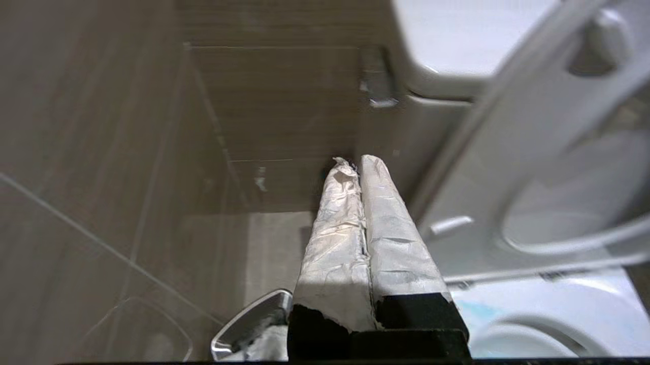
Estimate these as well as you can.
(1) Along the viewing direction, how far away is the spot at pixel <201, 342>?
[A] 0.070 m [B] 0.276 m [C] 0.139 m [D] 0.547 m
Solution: [D]
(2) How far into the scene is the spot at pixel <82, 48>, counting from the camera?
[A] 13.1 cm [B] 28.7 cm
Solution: [B]
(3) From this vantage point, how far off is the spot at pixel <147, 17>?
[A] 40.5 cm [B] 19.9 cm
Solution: [A]
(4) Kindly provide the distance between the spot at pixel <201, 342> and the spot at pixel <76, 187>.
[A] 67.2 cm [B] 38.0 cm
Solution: [B]
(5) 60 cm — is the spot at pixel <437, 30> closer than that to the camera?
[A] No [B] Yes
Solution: [B]
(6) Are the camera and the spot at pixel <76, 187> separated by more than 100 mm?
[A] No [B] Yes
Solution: [B]
